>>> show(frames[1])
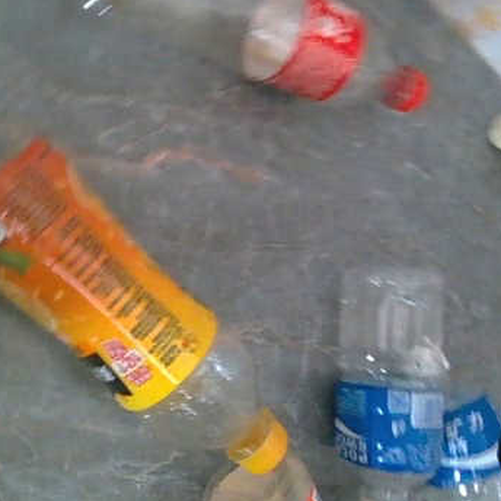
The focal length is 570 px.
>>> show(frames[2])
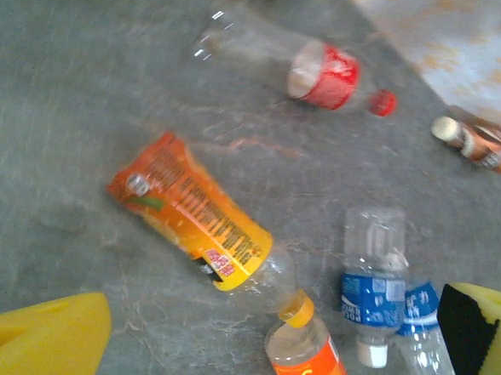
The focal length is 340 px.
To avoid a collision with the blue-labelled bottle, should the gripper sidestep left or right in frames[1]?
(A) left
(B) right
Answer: (A) left
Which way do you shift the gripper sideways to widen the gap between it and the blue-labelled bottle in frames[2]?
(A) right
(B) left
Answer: (B) left
